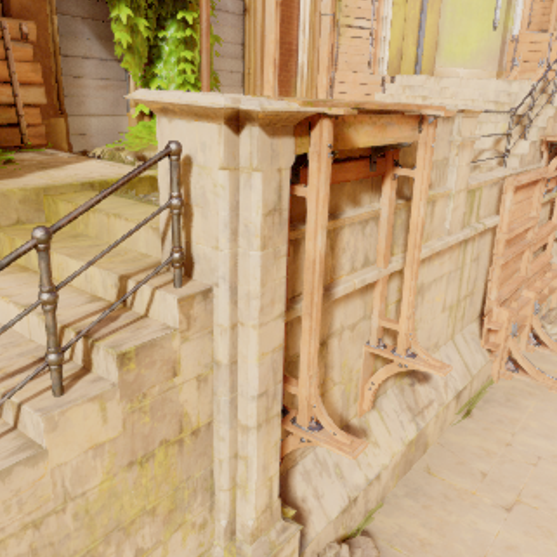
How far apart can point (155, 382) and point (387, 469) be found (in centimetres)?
384

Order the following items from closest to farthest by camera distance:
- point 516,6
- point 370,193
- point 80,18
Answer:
point 370,193
point 80,18
point 516,6

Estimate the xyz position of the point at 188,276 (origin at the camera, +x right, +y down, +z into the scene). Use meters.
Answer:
(-0.62, -0.02, 4.15)

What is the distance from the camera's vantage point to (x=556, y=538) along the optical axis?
19.7ft

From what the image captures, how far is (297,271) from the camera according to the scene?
4.93m

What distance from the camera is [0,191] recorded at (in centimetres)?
520

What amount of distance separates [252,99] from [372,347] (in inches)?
137

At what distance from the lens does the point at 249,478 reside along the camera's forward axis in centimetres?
449

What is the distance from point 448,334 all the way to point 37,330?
6.11 m

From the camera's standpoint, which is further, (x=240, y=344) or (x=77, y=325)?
(x=240, y=344)

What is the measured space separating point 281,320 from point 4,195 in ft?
9.21

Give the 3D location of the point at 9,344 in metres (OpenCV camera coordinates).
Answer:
(-1.80, 0.45, 4.08)

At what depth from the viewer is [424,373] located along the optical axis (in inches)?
304

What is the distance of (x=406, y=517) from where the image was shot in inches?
251

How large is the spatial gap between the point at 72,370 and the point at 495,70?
17332 millimetres

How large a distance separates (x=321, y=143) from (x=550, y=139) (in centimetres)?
784

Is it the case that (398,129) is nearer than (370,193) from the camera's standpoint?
Yes

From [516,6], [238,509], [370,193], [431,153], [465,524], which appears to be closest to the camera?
[238,509]

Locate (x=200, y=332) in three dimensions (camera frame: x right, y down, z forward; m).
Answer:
(-0.52, 0.38, 4.01)

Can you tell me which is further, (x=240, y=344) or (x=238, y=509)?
(x=238, y=509)

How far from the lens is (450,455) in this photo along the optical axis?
746cm

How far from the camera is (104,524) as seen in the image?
378 centimetres

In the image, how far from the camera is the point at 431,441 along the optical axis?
761 centimetres
